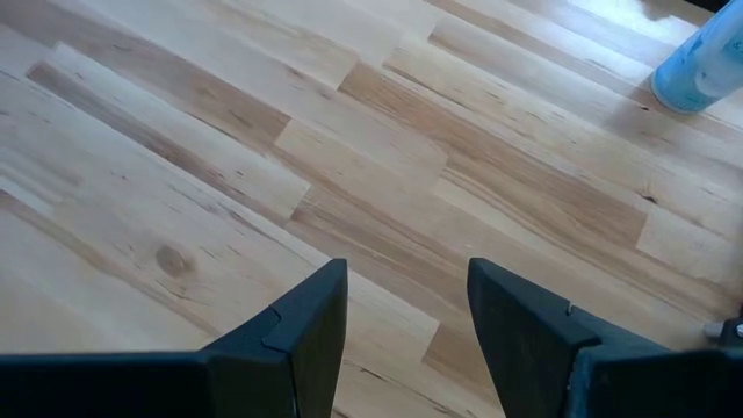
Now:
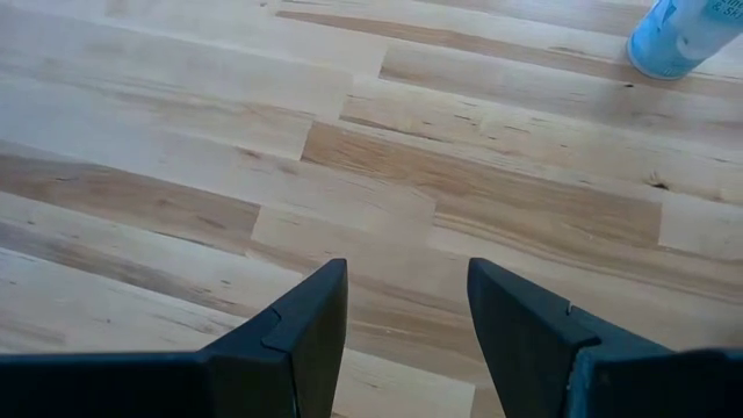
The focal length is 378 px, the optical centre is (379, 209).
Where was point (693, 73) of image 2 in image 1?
[705, 114]
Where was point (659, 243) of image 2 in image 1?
[637, 246]
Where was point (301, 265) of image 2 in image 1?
[313, 177]
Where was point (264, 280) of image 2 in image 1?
[275, 181]
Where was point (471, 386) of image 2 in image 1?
[437, 322]
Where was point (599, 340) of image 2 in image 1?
on the gripper
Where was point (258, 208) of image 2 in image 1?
[288, 119]
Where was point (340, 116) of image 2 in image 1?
[383, 63]
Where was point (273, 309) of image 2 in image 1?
on the gripper
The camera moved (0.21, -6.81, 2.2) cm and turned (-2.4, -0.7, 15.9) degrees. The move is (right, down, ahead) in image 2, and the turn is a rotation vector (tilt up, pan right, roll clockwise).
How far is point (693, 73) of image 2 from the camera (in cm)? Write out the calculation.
Same point in image 1: (705, 114)
Lens distortion: small
Corrected for the turn = (705, 114) rotated by (2.4, 0.7, -15.9) degrees = (677, 7)
Disparity in y = 7 − 73 = -66 px
Pixels from centre = 7 − 209 = -202 px
Depth = (focal length × move down − pixels from centre × move ahead) ÷ disparity = (378 × (-6.81) − (-202) × 2.2) ÷ (-66) = (-2574.18 − (-444.4)) ÷ (-66) = -2129.78 ÷ (-66) = 32.3 cm
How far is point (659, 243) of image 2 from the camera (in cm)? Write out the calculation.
Same point in image 1: (637, 246)
Lens distortion: small
Corrected for the turn = (637, 246) rotated by (2.4, 0.7, -15.9) degrees = (642, 157)
Disparity in y = 157 − 243 = -86 px
Pixels from centre = 157 − 209 = -52 px
Depth = (focal length × move down − pixels from centre × move ahead) ÷ disparity = (378 × (-6.81) − (-52) × 2.2) ÷ (-86) = (-2574.18 − (-114.4)) ÷ (-86) = -2459.78 ÷ (-86) = 28.6 cm
